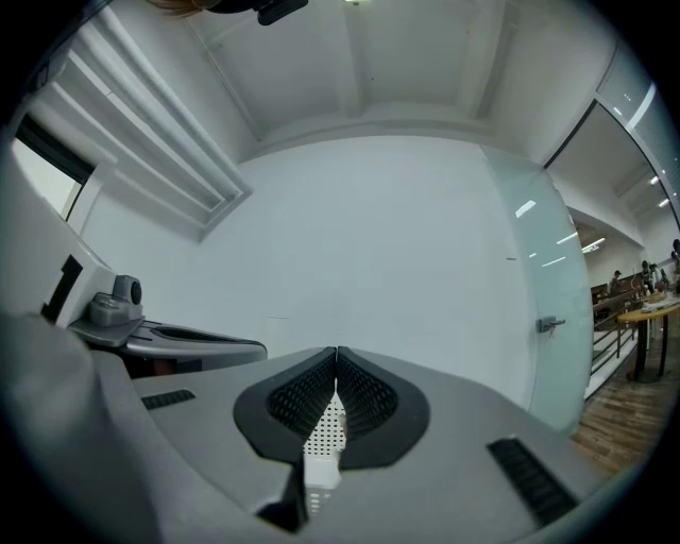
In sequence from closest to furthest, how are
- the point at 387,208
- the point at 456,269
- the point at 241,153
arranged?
the point at 456,269 < the point at 387,208 < the point at 241,153

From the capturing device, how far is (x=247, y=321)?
88.8 cm

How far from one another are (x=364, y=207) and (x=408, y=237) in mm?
322

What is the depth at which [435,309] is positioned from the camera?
2.383 feet

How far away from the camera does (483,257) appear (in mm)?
738

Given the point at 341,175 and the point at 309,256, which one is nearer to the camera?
the point at 309,256

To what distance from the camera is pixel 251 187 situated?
119.3 cm

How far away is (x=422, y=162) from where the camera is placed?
980 millimetres

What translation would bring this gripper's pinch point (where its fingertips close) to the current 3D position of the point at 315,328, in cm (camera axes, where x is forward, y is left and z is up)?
(70.1, 12.6, -25.3)

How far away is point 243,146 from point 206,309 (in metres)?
1.953

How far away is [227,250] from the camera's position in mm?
1072

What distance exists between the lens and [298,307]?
855 millimetres

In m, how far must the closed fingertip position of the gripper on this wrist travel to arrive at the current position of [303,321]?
0.780

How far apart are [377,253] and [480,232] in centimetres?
66.6

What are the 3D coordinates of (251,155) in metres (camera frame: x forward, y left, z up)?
(1.610, 1.116, 1.441)

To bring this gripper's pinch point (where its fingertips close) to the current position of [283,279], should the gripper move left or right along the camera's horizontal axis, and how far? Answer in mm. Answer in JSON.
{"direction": "left", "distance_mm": 331}

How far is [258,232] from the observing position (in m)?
1.054

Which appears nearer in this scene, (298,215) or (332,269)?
(332,269)

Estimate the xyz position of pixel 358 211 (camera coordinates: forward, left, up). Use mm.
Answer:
(948, -112, 358)

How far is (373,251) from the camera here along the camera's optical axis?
864 millimetres

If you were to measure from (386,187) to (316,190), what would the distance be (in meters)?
0.480

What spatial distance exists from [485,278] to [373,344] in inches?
27.96

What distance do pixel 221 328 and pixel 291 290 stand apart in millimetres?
597

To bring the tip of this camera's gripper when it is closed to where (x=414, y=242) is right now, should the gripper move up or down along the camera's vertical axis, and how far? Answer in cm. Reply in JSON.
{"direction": "up", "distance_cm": 20.6}

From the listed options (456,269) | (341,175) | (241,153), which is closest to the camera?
(456,269)

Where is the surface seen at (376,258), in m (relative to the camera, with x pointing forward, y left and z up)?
(0.850, -0.195, 0.063)
